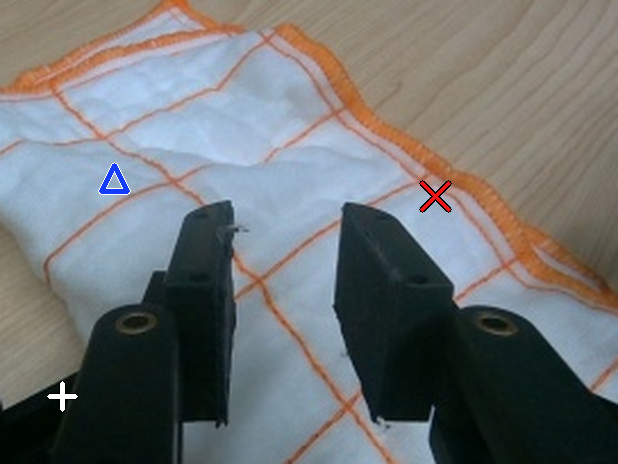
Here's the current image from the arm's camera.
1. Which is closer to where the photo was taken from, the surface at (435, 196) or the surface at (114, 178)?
surface at (114, 178)
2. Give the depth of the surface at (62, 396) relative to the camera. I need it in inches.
2.6
